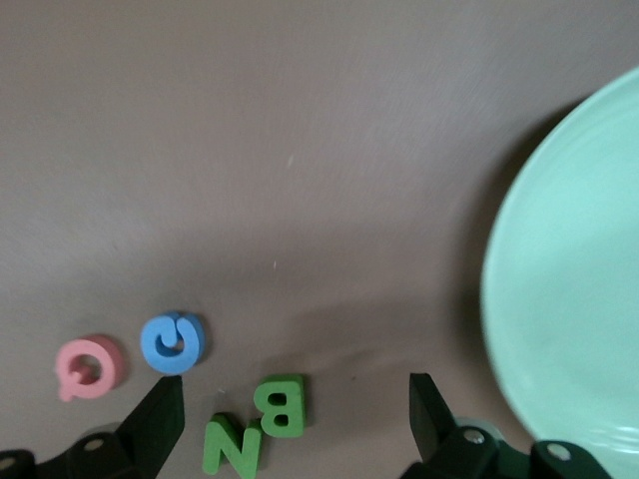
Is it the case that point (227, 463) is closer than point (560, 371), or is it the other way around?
point (560, 371)

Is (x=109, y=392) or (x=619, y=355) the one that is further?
(x=109, y=392)

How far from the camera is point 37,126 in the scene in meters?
0.20

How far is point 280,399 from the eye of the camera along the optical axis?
0.20 m

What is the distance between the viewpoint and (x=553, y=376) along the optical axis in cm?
18.7

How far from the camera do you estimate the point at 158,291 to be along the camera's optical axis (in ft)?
0.67

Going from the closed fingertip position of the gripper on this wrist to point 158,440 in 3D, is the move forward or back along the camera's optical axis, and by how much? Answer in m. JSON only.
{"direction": "back", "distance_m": 0.039}

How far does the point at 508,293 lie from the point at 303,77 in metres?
0.14

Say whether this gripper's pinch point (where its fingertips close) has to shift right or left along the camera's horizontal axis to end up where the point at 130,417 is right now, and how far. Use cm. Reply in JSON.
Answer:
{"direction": "left", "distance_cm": 4.8}

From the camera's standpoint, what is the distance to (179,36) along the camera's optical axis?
188mm

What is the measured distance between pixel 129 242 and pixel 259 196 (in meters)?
0.07

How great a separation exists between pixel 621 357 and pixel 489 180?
0.11 m

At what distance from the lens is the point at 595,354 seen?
0.19 metres

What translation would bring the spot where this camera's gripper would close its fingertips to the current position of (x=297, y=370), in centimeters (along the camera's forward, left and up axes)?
(4.0, 0.2, -0.9)

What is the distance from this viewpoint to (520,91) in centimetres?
18.1

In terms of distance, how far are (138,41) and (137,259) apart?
0.361 ft

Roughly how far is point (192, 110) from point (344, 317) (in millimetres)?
130

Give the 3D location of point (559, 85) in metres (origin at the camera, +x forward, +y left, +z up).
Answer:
(0.179, -0.111, 0.073)

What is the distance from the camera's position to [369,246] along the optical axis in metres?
0.19

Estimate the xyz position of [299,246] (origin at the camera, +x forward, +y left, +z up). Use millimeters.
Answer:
(196, 11, -3)

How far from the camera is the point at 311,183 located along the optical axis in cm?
19.2

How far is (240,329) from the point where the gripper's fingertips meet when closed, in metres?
0.05

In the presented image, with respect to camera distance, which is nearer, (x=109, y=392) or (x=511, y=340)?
(x=511, y=340)

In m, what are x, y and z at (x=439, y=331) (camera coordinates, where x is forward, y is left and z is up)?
(0.195, -0.060, -0.046)

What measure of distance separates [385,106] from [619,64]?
0.11 meters
